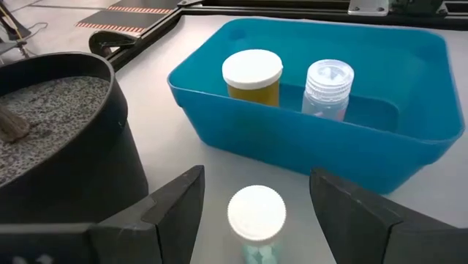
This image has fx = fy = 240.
On which side should I place a label so it stays clear of the teal bin at 402,127, left or right?
Answer:
left
Does a leftward nudge carry the white ribbed cap at 330,73 toward the centre or away from the centre of the image?
Answer:
toward the centre
